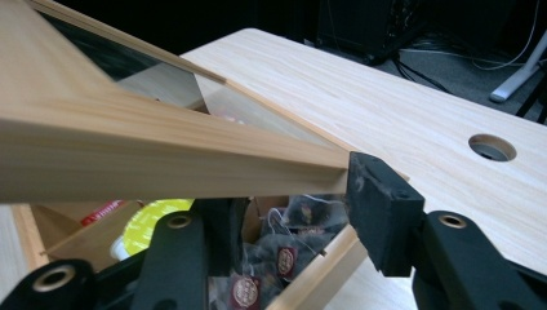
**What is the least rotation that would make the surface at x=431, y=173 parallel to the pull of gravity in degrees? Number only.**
90

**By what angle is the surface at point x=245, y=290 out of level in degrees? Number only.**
33

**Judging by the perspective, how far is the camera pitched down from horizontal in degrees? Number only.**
45

